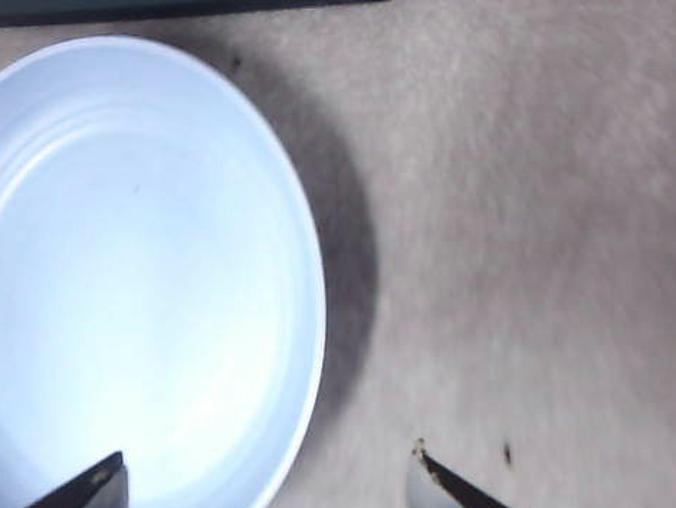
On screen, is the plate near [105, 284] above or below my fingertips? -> above
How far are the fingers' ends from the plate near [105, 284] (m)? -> 0.154
